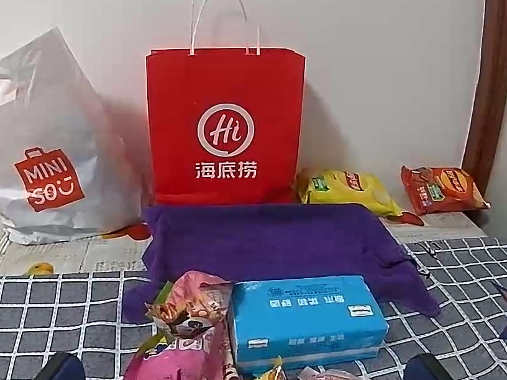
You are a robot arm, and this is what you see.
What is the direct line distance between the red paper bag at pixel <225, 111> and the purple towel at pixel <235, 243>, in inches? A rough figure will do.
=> 8 in.
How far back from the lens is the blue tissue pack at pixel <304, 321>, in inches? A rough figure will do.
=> 14 in.
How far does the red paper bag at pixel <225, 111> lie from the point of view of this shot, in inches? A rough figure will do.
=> 21 in.
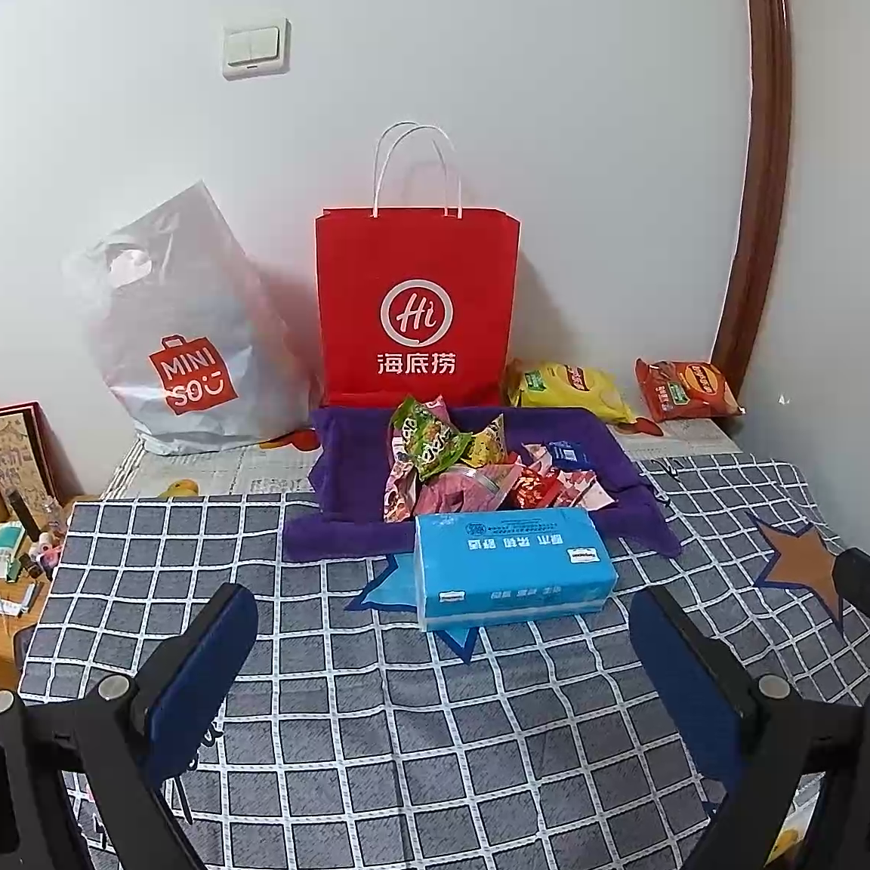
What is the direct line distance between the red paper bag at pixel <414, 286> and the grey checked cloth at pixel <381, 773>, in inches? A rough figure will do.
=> 19 in.
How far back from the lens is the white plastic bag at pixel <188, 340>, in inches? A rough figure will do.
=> 17 in.
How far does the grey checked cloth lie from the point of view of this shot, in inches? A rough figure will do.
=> 10 in.
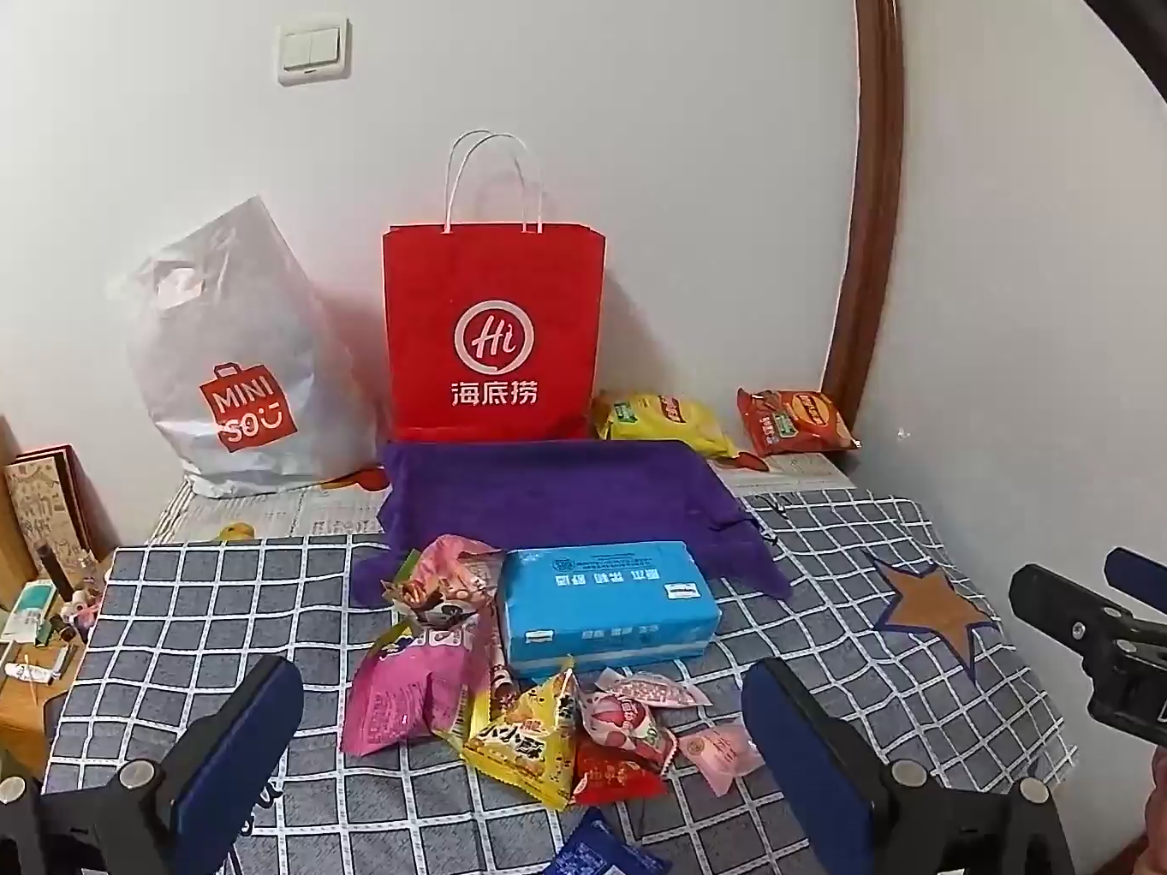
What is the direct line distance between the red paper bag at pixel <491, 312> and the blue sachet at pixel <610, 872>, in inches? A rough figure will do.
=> 20 in.
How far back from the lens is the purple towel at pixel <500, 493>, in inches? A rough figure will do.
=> 22 in.
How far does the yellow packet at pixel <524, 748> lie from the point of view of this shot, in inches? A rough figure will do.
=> 11 in.
